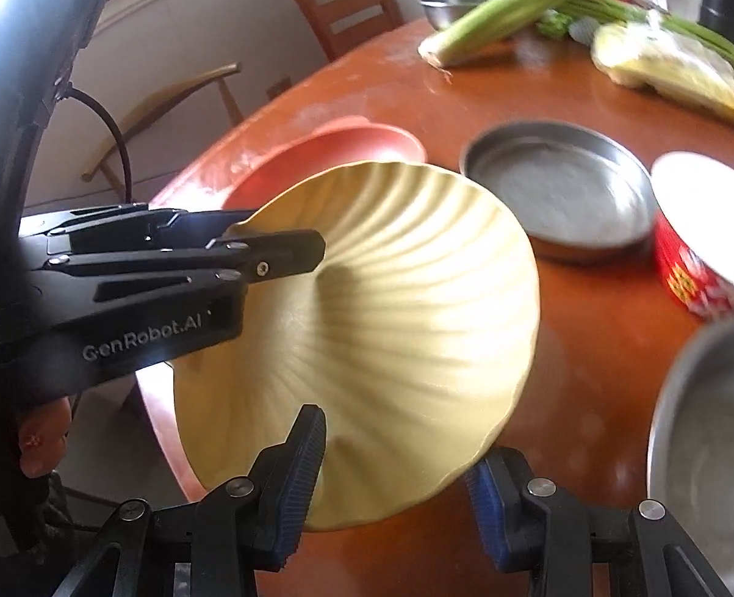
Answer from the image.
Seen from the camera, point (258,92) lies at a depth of 111 cm.
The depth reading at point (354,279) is 16 cm.
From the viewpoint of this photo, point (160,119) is 84 cm away.
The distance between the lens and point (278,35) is 105 cm.
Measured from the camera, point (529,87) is 33 cm away.
